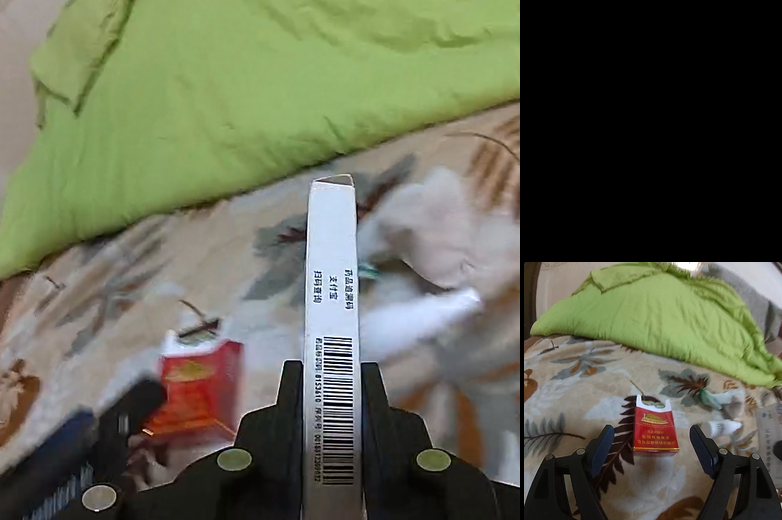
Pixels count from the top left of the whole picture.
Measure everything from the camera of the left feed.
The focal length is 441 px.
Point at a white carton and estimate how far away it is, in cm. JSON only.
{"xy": [331, 339], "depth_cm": 9.9}
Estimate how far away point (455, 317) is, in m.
0.226
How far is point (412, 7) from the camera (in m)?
0.401
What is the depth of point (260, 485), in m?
0.073
